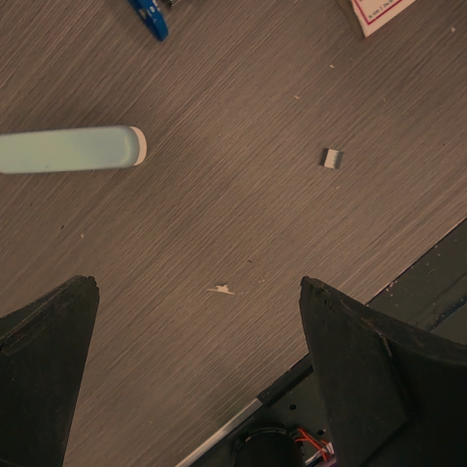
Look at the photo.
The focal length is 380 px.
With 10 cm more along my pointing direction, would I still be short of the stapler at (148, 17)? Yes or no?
Yes

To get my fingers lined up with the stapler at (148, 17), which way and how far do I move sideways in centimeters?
Just about 3.3 cm left.

